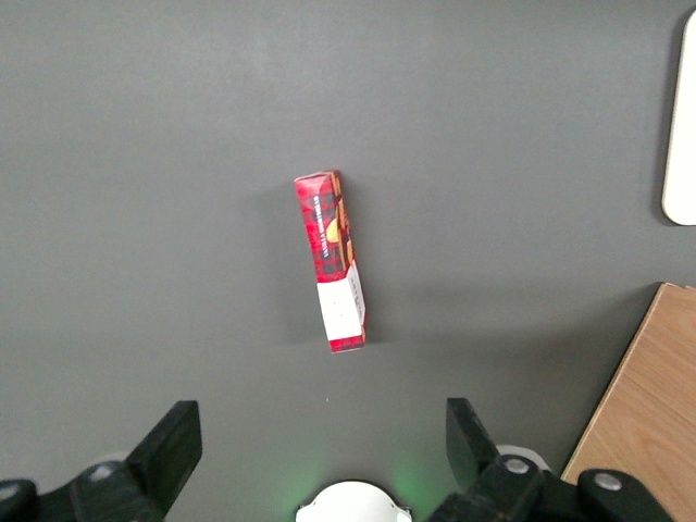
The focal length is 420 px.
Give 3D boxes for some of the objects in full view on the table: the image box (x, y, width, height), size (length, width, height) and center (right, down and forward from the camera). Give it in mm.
1. red snack box: [295, 171, 70, 181], [206, 47, 107], [-14, -7, 532] mm

